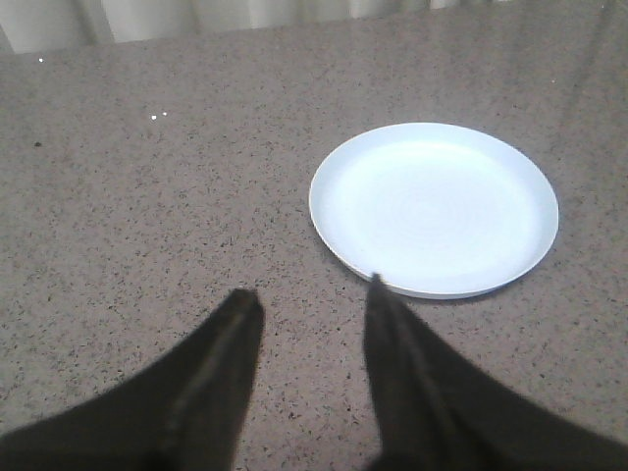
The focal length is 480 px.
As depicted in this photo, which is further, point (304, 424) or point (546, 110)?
point (546, 110)

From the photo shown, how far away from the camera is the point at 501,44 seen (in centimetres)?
55.4

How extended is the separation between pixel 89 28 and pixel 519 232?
1.855 feet

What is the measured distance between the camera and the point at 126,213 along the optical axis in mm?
403

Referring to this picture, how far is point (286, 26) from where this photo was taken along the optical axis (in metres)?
0.624

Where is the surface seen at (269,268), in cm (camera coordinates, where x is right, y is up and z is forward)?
(-3.3, -4.0, 35.3)

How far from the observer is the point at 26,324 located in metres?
0.335

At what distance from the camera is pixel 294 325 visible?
0.319 metres

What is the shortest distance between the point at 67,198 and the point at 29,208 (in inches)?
1.20

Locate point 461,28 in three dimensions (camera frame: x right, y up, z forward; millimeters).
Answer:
(178, 224, 586)

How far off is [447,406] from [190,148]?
42.0 cm

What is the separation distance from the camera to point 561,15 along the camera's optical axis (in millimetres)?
592

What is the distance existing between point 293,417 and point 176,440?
0.745ft

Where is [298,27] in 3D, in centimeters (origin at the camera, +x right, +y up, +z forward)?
(-2.1, 23.8, 62.0)

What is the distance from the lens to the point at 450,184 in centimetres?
40.1

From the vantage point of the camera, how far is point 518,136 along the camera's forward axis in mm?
437

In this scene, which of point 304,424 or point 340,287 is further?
point 340,287

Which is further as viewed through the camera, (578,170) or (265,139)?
(265,139)

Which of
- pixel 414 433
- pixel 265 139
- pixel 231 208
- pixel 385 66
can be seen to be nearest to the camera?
pixel 414 433

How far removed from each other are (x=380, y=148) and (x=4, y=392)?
330mm

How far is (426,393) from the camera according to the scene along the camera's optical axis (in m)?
0.079

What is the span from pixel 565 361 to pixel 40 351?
33.1 cm

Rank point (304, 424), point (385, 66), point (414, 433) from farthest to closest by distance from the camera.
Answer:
point (385, 66) → point (304, 424) → point (414, 433)
